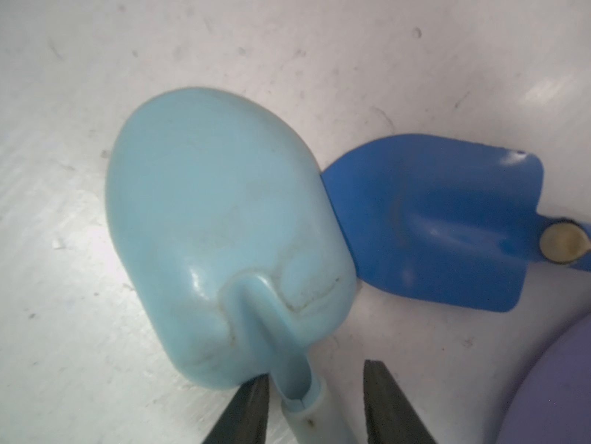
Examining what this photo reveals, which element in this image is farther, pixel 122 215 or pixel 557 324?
pixel 557 324

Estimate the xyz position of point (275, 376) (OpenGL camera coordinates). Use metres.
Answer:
(-0.006, -0.046, -0.076)

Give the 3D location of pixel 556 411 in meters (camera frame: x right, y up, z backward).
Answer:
(0.114, -0.077, -0.102)

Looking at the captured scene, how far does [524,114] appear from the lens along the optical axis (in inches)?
4.17

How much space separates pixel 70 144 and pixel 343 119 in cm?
9.0

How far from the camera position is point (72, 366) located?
0.08 meters

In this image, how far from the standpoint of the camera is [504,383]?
11.2cm

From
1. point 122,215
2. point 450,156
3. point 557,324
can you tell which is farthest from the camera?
point 557,324

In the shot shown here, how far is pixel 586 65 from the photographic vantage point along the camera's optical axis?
0.11 meters

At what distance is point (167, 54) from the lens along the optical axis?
8.2 cm

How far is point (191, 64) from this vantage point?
0.274ft

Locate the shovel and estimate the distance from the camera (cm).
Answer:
[218, 238], 7.2 cm

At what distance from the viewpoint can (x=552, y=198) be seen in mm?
110

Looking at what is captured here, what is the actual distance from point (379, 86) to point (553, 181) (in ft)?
0.30

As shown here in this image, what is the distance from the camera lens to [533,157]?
98 millimetres

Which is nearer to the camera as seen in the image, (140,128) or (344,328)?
(140,128)

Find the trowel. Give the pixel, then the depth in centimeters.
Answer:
(437, 218), 9.5 centimeters

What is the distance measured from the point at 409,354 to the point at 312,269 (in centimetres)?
6.3

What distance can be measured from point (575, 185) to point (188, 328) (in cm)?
17.2
